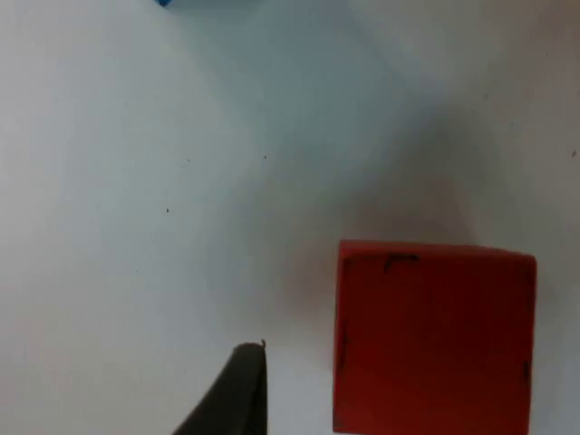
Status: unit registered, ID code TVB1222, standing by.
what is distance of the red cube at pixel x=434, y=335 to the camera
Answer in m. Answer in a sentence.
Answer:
The red cube at pixel x=434, y=335 sits 0.135 metres from the camera.
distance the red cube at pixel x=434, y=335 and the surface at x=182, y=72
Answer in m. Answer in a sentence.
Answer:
As the crow flies, the red cube at pixel x=434, y=335 to the surface at x=182, y=72 is 0.125 metres.
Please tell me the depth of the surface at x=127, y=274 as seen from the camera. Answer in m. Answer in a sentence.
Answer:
The surface at x=127, y=274 has a depth from the camera of 0.196 metres.
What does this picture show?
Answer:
A red block sits on a pale, speckled surface, with a dark gripper tip at the bottom edge and a bit of something blue at the top.
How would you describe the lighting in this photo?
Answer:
The lighting is dim and uneven, with soft shadows across the surface.
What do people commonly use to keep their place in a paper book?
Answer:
People commonly use a bookmark.
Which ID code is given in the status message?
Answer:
The ID code is TVB1222.
